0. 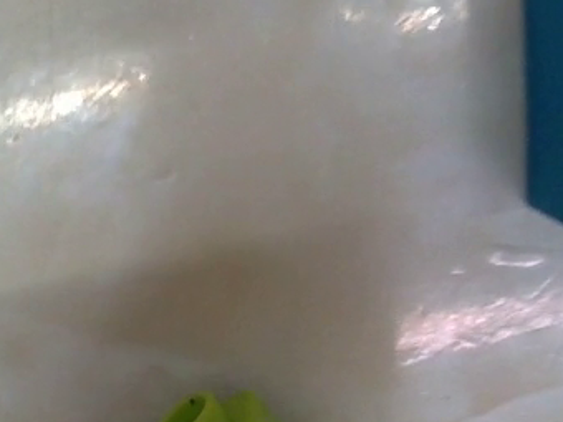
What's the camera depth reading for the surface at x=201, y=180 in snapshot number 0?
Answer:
0.092 meters.
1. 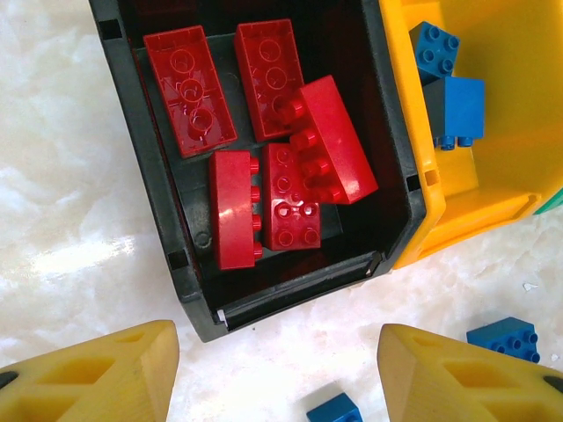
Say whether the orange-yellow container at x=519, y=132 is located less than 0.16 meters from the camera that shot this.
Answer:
No.
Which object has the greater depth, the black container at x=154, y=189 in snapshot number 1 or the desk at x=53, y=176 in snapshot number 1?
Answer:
The desk.
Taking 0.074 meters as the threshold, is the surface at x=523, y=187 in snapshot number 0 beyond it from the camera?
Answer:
Yes.
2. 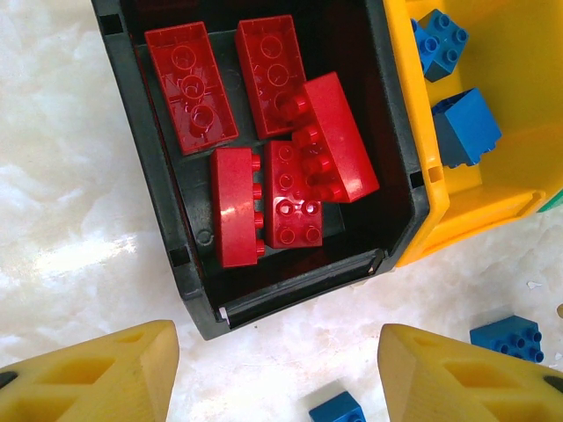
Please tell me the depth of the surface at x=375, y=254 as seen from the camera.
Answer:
0.198 meters.
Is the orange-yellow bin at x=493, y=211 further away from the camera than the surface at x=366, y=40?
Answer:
Yes.
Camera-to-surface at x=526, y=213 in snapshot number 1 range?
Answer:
0.237 meters.
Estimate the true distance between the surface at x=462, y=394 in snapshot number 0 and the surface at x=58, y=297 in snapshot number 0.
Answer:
0.065 meters.
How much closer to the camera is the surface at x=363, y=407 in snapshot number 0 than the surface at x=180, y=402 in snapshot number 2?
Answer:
0.111 meters.
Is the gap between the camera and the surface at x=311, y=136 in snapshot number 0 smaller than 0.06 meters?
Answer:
No.
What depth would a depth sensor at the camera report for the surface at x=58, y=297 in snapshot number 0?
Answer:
0.094 meters.
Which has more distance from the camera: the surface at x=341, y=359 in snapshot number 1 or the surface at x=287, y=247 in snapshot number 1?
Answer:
The surface at x=341, y=359 in snapshot number 1.
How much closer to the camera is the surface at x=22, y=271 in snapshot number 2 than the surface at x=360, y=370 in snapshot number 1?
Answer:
0.061 meters.
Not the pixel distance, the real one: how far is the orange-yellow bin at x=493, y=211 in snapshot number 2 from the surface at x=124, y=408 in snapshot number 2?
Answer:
0.230 meters.
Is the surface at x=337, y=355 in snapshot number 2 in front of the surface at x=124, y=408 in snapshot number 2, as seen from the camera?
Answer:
No.
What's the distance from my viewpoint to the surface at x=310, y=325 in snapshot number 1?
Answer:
0.237 meters.
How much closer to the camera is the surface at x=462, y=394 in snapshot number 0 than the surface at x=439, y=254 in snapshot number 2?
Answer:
0.158 meters.
